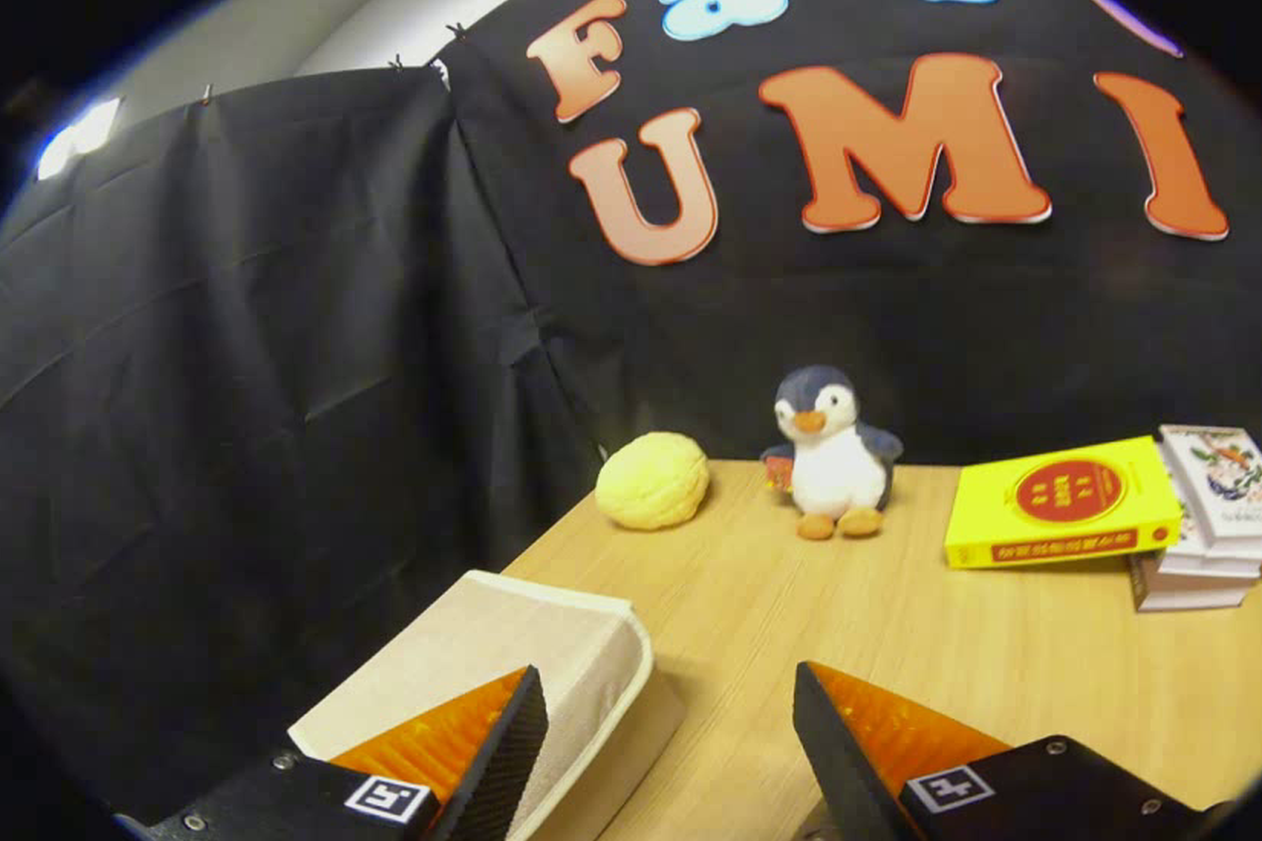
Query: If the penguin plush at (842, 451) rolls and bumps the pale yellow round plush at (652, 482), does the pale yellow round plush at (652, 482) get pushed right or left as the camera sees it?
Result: left
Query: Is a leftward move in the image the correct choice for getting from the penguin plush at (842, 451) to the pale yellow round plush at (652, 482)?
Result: yes
